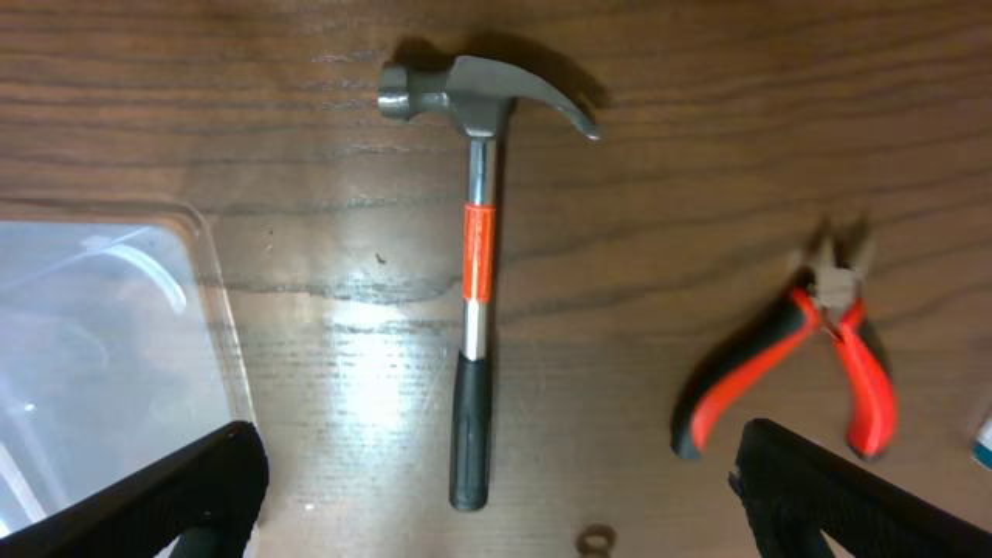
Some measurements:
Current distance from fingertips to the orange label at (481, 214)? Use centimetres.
8.7 centimetres
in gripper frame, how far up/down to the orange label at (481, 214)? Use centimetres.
2.2 centimetres up
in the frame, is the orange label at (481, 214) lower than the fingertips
no
